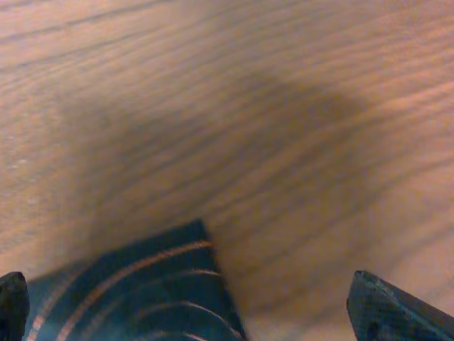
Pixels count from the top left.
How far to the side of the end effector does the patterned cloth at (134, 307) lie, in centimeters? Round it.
Left by 2 cm.
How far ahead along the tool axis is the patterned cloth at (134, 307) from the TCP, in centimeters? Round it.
About 2 cm.
